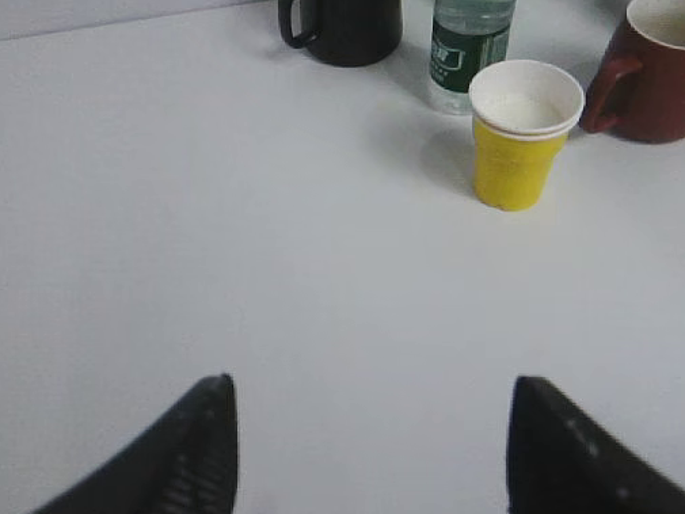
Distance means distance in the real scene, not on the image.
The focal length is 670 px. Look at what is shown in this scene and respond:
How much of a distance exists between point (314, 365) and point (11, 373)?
177 millimetres

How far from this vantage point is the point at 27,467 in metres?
0.362

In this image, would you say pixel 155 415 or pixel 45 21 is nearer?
pixel 155 415

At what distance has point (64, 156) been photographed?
1.711 ft

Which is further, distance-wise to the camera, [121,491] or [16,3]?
[16,3]

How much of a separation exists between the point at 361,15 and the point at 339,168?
14.3 centimetres

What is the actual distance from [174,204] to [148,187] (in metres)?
0.028

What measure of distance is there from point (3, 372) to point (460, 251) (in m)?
0.290

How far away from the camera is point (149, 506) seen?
0.261 ft

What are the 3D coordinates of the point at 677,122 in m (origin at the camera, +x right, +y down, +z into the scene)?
(0.245, -0.098, 0.486)

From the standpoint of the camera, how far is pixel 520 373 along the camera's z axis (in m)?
0.383

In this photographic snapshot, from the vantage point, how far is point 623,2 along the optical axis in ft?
2.088

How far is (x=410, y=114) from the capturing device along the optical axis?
0.539m

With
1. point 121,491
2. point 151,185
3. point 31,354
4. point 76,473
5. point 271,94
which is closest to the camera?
point 121,491

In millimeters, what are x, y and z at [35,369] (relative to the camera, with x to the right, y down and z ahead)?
(-180, 66, 400)

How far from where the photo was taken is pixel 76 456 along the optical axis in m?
0.364

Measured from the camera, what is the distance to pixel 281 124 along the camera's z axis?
53.8 cm

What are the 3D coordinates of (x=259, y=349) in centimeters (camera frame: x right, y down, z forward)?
(-5.0, 5.5, 40.2)

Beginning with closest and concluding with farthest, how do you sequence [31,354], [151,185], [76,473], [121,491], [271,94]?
[121,491] → [76,473] → [31,354] → [151,185] → [271,94]

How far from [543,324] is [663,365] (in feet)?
0.227

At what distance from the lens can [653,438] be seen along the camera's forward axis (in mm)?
355

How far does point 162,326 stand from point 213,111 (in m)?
0.212

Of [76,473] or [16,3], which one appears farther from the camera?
[16,3]
